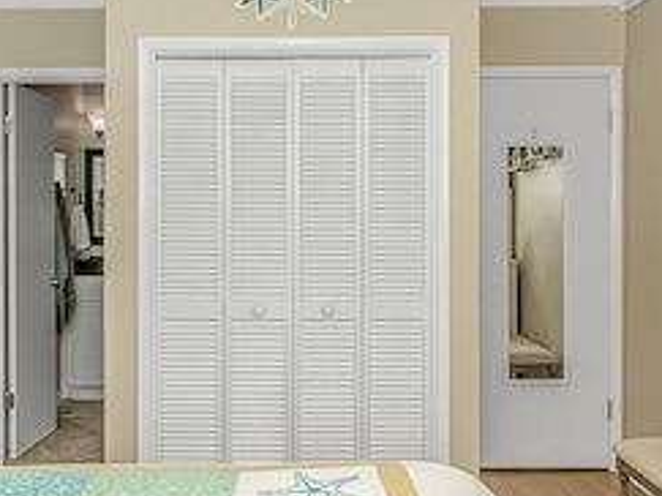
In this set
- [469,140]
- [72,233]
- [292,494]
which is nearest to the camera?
[292,494]

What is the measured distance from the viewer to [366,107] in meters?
3.88

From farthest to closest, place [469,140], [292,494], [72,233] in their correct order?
[72,233] > [469,140] > [292,494]

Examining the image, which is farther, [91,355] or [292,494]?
[91,355]

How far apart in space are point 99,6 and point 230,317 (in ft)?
6.15

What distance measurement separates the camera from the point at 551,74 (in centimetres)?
457

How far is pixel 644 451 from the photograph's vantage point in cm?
342

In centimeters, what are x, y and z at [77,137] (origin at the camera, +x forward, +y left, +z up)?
(643, 192, 84)

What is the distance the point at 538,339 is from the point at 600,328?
0.34 meters

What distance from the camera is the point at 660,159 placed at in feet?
13.9

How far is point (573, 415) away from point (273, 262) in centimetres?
191

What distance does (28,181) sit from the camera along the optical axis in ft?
15.9

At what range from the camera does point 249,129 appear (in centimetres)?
390

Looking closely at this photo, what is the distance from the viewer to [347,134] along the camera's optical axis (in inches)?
153

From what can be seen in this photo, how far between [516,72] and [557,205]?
74cm

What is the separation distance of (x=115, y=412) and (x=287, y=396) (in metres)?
0.78

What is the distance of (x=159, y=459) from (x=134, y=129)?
58.9 inches

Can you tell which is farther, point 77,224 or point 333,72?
point 77,224

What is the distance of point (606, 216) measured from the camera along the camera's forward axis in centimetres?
463

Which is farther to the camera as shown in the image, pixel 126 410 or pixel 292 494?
pixel 126 410

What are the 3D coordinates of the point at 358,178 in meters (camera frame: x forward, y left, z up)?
(3.90, -0.12, 0.32)

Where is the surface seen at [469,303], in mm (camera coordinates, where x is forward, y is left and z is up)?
(3851, -607, -242)

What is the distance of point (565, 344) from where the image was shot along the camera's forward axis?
465 centimetres
